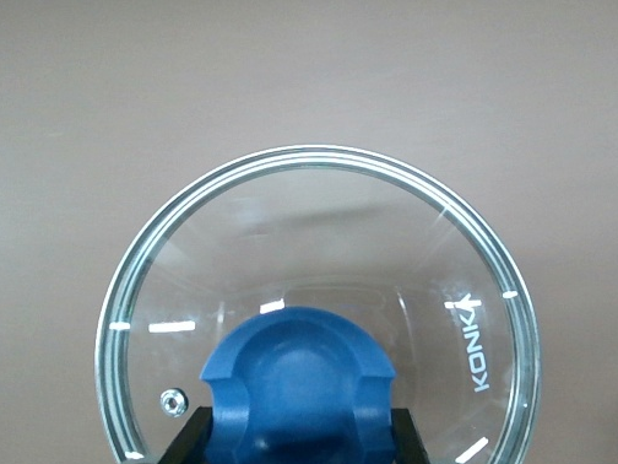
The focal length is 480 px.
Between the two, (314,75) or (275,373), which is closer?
(275,373)

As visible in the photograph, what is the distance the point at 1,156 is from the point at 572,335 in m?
0.452

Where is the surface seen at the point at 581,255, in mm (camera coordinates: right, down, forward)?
(198, 17, 334)

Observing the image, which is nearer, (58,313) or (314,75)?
(314,75)

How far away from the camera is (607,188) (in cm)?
33.0

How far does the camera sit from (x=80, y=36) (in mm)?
368

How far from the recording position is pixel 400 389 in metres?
0.305

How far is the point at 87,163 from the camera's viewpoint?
37.1 centimetres

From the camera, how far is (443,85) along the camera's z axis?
34.0cm

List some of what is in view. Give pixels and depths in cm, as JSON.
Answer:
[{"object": "lid", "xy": [319, 319], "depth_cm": 15.0}]

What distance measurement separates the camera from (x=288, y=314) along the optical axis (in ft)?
0.498

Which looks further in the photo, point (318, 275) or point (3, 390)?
point (3, 390)

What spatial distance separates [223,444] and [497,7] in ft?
1.100

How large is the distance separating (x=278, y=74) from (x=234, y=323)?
0.182 meters

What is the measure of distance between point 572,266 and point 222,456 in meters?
0.297

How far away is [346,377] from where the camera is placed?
5.67 inches

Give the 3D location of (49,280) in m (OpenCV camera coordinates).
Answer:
(-0.202, 0.038, 0.377)

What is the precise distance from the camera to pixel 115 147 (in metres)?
0.368
